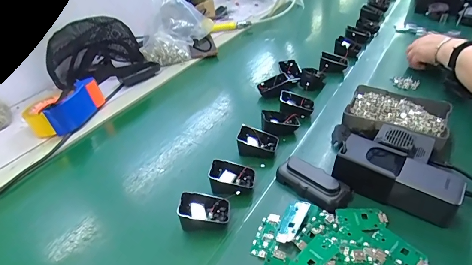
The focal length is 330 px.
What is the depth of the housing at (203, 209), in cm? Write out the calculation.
Edges: (176, 211), (229, 211)
True size ≈ 7.3 cm
Size in pixels = 229 − 176 = 53 px
Distance = focal length × true size ÷ size in pixels = 330 × 7.3 ÷ 53 = 45.5 cm
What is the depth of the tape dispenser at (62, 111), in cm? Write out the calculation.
Edges: (31, 129), (102, 92)
True size ≈ 17.0 cm
Size in pixels = √((102 − 31)² + (129 − 92)²) = 80 px
Distance = focal length × true size ÷ size in pixels = 330 × 17.0 ÷ 80 = 70.1 cm
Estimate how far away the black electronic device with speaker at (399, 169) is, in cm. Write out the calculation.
Edges: (331, 137), (465, 191)
True size ≈ 20.9 cm
Size in pixels = √((465 − 331)² + (191 − 137)²) = 144 px
Distance = focal length × true size ÷ size in pixels = 330 × 20.9 ÷ 144 = 47.9 cm
